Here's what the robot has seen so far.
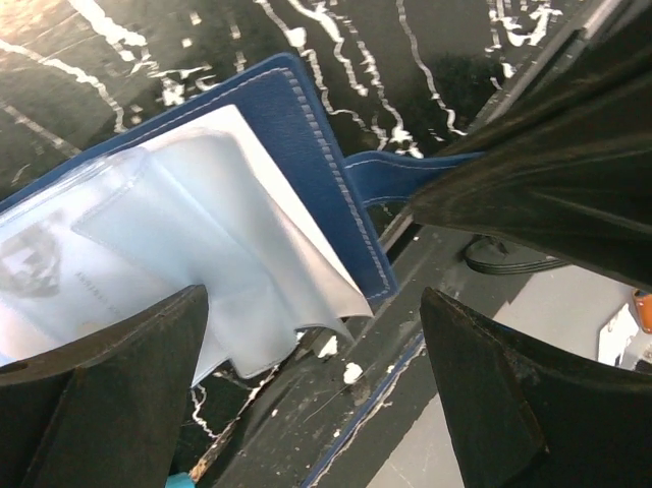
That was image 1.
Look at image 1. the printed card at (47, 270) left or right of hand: left
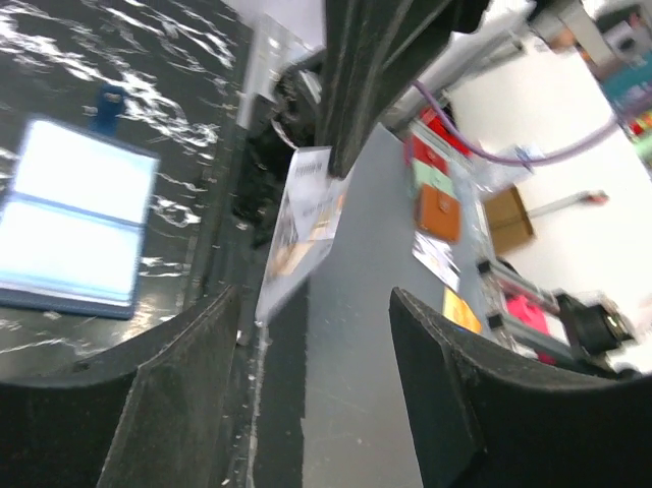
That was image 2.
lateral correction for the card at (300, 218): left 0.4 centimeters
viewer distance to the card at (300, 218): 13.1 centimeters
